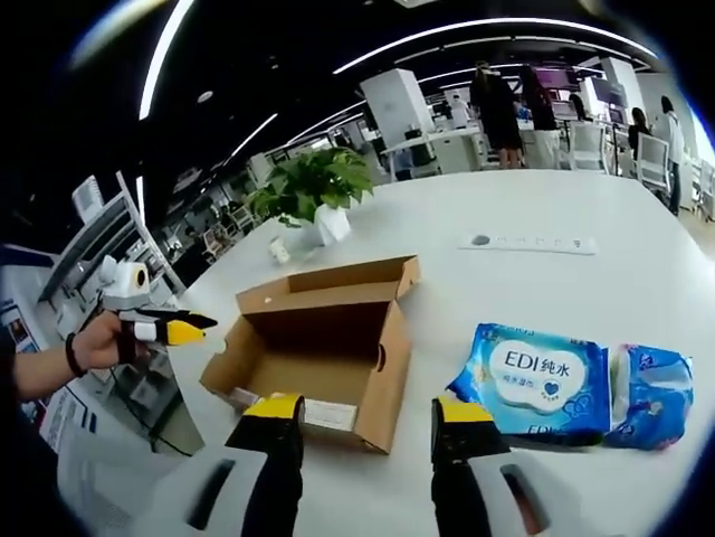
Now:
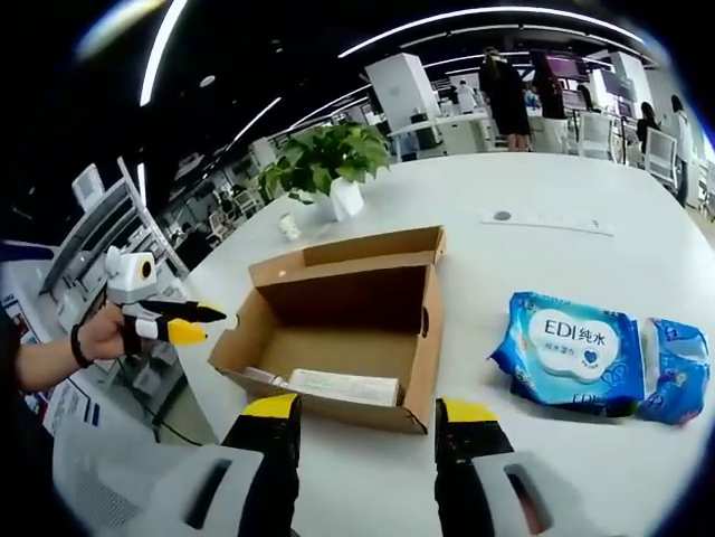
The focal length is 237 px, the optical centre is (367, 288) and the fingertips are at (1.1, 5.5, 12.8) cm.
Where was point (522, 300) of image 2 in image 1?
[485, 331]
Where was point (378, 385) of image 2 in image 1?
[338, 411]
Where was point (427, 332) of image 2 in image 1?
[383, 366]
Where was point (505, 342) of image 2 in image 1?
[461, 375]
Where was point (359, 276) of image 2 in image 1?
[332, 309]
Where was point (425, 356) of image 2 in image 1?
[379, 388]
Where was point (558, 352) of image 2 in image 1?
[516, 384]
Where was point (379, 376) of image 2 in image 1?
[342, 403]
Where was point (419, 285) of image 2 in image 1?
[381, 321]
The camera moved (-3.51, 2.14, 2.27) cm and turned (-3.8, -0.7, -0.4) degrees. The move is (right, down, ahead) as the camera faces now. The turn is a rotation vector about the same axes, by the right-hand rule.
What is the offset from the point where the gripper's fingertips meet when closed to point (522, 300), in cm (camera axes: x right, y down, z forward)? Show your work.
In image 1: (485, 331)
Lens distortion: too large to triangulate
Depth ≈ 22.5 cm
Right of the camera ≈ 17.5 cm
Down from the camera ≈ 1.4 cm
Offset = (right, down, depth) − fingertips = (17.5, 1.4, 22.5) − (1.1, 5.5, 12.8) = (16.4, -4.1, 9.7) cm
Between the fingers? no
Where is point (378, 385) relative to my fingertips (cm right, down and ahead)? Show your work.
In image 1: (338, 411)
Lens distortion: too large to triangulate
Depth ≈ 18.9 cm
Right of the camera ≈ 0.9 cm
Down from the camera ≈ 8.2 cm
Offset = (right, down, depth) − fingertips = (0.9, 8.2, 18.9) − (1.1, 5.5, 12.8) = (-0.2, 2.7, 6.1) cm
Between the fingers? no
